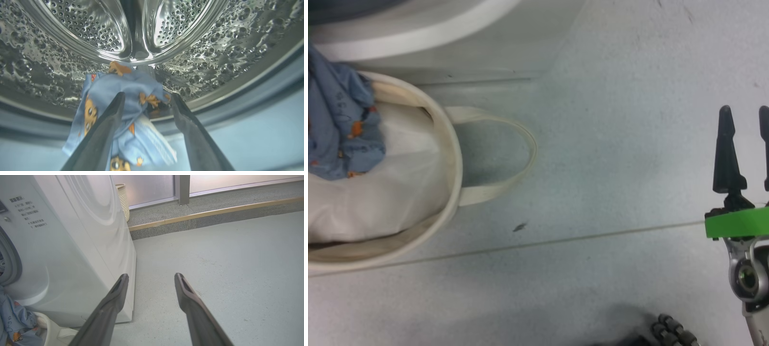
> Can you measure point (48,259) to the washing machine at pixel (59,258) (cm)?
2.2
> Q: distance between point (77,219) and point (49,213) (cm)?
5.0
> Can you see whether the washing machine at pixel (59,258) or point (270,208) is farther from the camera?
point (270,208)
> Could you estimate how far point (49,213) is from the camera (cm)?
15.8
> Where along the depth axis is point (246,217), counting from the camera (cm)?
82.2
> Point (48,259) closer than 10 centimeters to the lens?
nope
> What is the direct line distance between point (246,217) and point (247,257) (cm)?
42.8
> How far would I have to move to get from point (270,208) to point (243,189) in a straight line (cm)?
28.1
